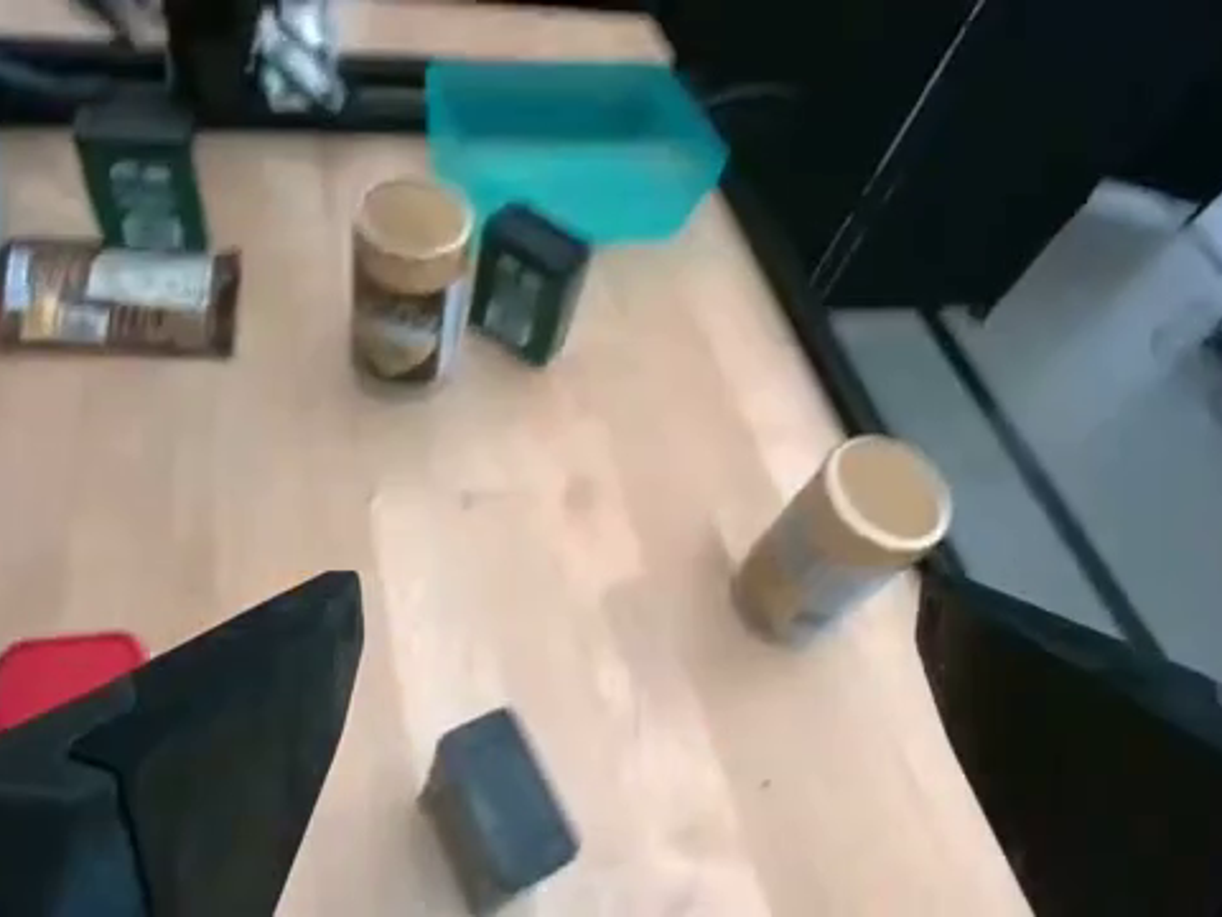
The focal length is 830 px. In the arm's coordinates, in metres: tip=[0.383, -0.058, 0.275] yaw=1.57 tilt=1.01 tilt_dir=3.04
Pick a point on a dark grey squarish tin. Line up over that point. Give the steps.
Dark grey squarish tin: at (500, 803)
Going straight down, the gripper lands at: (499, 883)
Offset right in the picture ≈ -0.001 m
Offset up in the picture ≈ 0.024 m
Picture right, in the arm's axes = (cos(yaw), sin(yaw)) = (cos(1.57), sin(1.57)) = (0.001, 1.000)
Picture up, in the arm's axes = (-sin(yaw), cos(yaw)) = (-1.000, 0.001)
Move = offset right × picture right + offset up × picture up = -0.001 × (0.001, 1.000) + 0.024 × (-1.000, 0.001) = (-0.024, -0.001) m
Goal = tip + move = (0.383, -0.058) + (-0.024, -0.001) = (0.359, -0.059) m
Distance to move = √((-0.024)² + (-0.001)²) = 0.024 m
Lined up before the move (within 0.02 m)? 0.024 ≥ 0.02, so no
